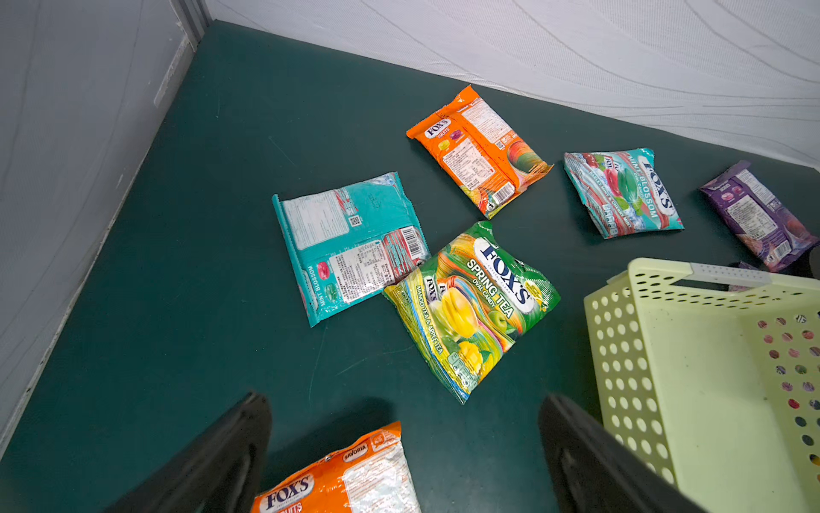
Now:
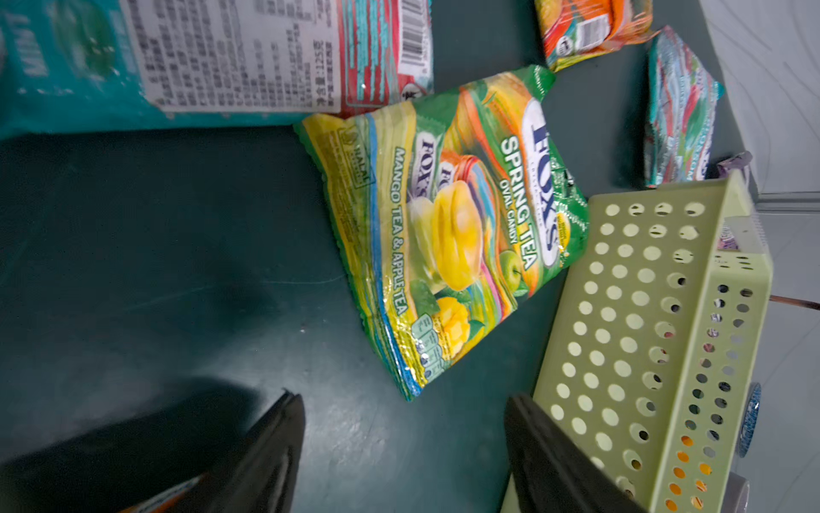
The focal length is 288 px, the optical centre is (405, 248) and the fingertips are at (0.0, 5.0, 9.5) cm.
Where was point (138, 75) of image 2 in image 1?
[341, 296]
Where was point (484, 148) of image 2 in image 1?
[458, 269]
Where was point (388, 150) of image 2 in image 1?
[413, 288]
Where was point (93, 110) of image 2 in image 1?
[333, 309]
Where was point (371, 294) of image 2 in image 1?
[425, 348]
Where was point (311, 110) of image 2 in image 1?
[385, 285]
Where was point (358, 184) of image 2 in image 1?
[406, 304]
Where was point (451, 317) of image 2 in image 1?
[468, 351]
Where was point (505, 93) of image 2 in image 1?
[460, 244]
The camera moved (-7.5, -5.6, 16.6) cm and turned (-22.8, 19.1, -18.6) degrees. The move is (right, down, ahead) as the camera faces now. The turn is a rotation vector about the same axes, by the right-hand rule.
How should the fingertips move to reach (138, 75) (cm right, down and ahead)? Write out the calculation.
Match in image 1: (341, 296)
Lens distortion: small
With the camera's turn undone = (341, 296) rotated by (22.8, -19.1, 18.6) degrees = (230, 133)
Shift in x = 230 - 138 = 92 px
Pixels from centre = 230 - 405 = -175 px
Depth = (focal length * move right - pixels from centre * move ahead) / shift = (288 * (-7.5) - (-175) * 16.6) / 92 = (-2160 - (-2905)) / 92 = 745 / 92 = 8.1 cm
Right of the camera: about -7.6 cm
Down from the camera: about -4.6 cm
From the fingertips = (right, down, depth) - fingertips = (-7.6, -4.6, 8.1) - (0.0, 5.0, 9.5) = (-7.6, -9.6, -1.4) cm
Between the fingers? no
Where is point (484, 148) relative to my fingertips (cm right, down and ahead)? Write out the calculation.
Match in image 1: (458, 269)
Lens distortion: small
With the camera's turn undone = (458, 269) rotated by (22.8, -19.1, 18.6) degrees = (371, 153)
Shift in x = 371 - 484 = -113 px
Pixels from centre = 371 - 405 = -34 px
Depth = (focal length * move right - pixels from centre * move ahead) / shift = (288 * (-7.5) - (-34) * 16.6) / (-113) = (-2160 - (-564.4)) / (-113) = -1595.6 / (-113) = 14.1 cm
Right of the camera: about 3.9 cm
Down from the camera: about -4.6 cm
From the fingertips = (right, down, depth) - fingertips = (3.9, -4.6, 14.1) - (0.0, 5.0, 9.5) = (3.9, -9.6, 4.6) cm
Between the fingers? no
